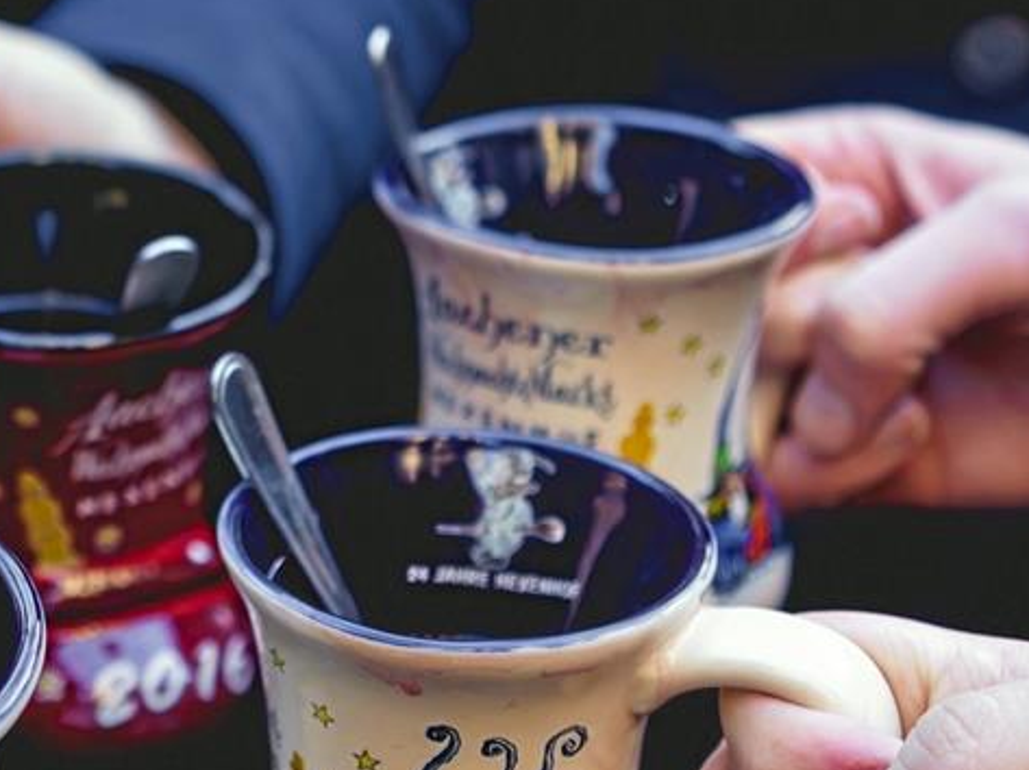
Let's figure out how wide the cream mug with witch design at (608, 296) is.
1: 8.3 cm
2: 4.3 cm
1
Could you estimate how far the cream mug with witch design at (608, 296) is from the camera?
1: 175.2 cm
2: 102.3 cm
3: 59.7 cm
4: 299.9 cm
3
